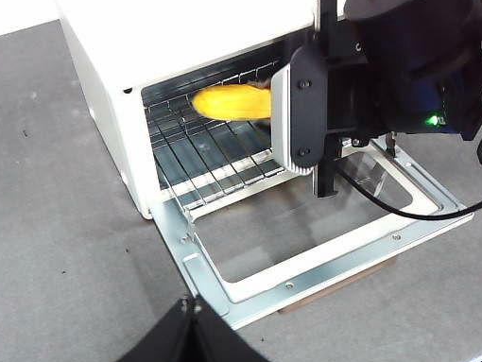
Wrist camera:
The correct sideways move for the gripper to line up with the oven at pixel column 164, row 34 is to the left.
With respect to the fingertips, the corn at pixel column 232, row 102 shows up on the right side of the frame.
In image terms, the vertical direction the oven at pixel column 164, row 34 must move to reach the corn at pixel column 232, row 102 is down.
